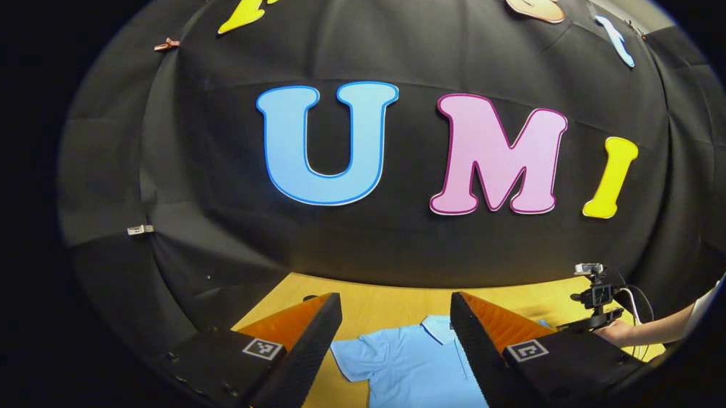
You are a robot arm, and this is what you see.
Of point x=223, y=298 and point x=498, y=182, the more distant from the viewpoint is point x=223, y=298.
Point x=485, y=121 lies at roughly 39.6 cm from the camera.
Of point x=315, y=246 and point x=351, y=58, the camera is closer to point x=351, y=58.
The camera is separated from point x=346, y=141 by 45.5 cm.
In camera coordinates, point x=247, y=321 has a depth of 45.4 cm.
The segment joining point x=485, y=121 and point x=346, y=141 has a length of 28.8 cm.
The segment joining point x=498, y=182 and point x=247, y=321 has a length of 69.4 cm.
